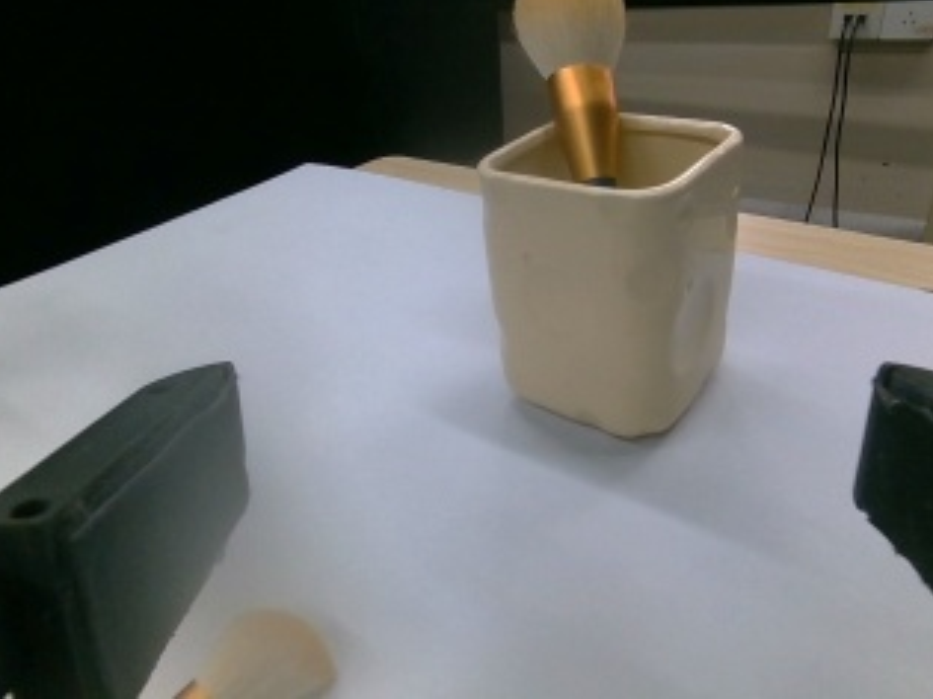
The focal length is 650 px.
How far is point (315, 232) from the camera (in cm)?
49.4
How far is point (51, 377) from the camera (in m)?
0.361
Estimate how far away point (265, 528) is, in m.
0.249
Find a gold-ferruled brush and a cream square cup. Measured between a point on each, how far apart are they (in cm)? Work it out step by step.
Gold-ferruled brush: at (576, 66), depth ≈ 25.5 cm
Cream square cup: at (605, 276), depth ≈ 22.0 cm
Difference across the image ≈ 8.7 cm
Depth difference = 25.5 - 22.0 = 3.5 cm
Distance = √(difference across the image² + depth difference²) = √(8.7² + 3.5²) = 9.4 cm
